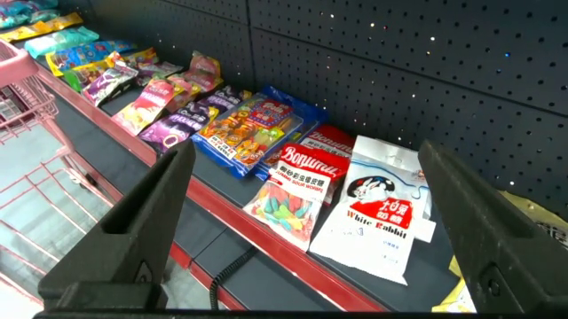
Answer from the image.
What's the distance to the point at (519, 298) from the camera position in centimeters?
6.8 cm

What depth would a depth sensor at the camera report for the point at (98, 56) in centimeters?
90.1 cm

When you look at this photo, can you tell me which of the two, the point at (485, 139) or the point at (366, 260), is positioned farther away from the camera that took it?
the point at (485, 139)

